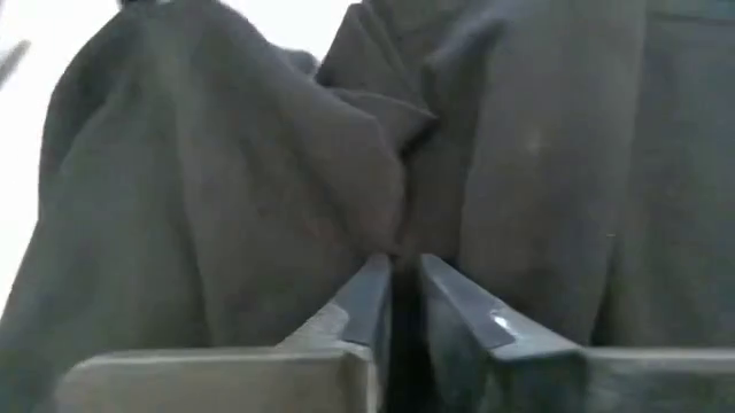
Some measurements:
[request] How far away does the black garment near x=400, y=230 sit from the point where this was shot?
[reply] 10cm.
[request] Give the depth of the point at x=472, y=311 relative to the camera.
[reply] The depth is 7cm.
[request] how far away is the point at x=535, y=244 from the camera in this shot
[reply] The camera is 10cm from the point at x=535, y=244.
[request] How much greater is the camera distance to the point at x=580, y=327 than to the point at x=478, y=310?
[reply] Around 2cm, I think.
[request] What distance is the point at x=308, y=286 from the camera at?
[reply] Its depth is about 10cm.
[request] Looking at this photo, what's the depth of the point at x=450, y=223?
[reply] It's 10cm away.
